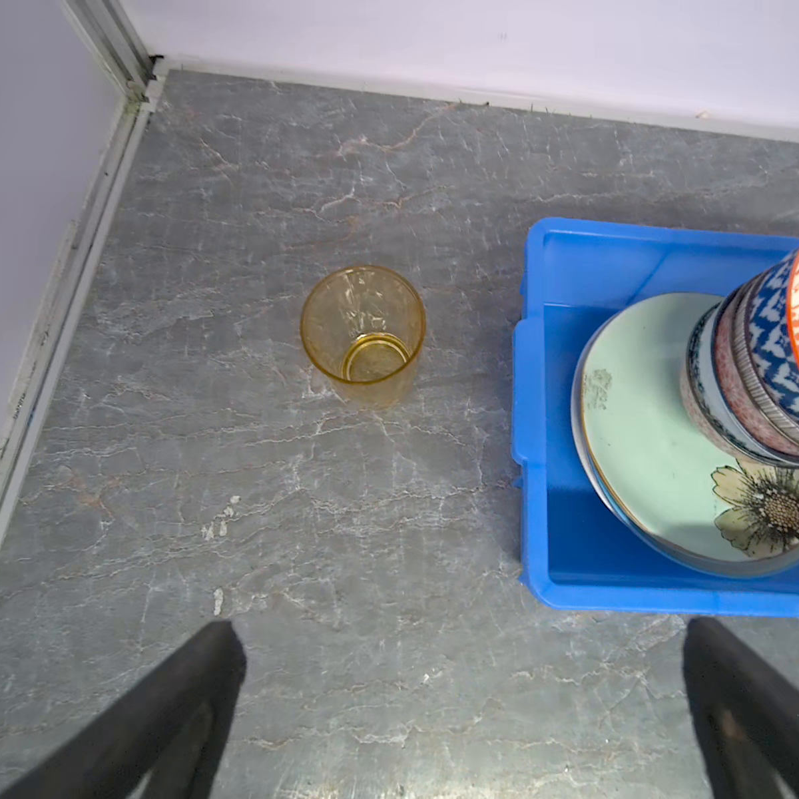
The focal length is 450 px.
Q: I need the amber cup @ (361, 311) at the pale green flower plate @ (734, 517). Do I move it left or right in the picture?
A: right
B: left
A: A
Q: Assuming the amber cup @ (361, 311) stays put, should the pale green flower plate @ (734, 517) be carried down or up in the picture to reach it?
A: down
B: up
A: B
